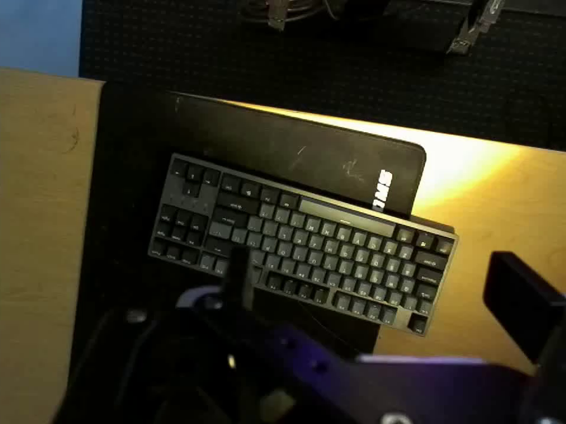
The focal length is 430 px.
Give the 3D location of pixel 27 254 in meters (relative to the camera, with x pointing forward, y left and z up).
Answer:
(0.597, 0.347, -0.058)

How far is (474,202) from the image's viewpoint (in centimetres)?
51.5

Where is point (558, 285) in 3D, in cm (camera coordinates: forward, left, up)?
(52.2, -33.8, -9.0)

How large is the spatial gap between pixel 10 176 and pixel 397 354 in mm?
560

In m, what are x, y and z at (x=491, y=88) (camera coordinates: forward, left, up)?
(1.192, -0.580, 0.346)

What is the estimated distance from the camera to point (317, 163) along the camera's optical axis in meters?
0.526

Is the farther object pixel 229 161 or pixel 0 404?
pixel 0 404

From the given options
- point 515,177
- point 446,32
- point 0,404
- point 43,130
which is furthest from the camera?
point 446,32

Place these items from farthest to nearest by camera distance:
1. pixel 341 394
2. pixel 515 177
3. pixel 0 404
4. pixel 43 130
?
pixel 0 404, pixel 43 130, pixel 515 177, pixel 341 394

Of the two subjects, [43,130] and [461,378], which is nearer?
[461,378]

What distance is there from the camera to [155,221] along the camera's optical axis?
0.546m

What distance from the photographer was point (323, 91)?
1264mm

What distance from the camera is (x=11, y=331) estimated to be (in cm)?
62.3

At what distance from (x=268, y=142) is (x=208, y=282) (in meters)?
0.200

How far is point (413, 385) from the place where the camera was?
0.087 metres

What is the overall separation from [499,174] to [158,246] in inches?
16.72

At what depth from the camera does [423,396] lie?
8.3 centimetres

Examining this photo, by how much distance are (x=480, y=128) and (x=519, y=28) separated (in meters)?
0.275

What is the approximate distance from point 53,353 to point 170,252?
0.249 metres

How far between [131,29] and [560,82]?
1.235 metres

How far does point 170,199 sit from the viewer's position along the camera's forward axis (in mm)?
543

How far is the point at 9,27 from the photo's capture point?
1037mm

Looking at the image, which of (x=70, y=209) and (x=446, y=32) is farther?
(x=446, y=32)
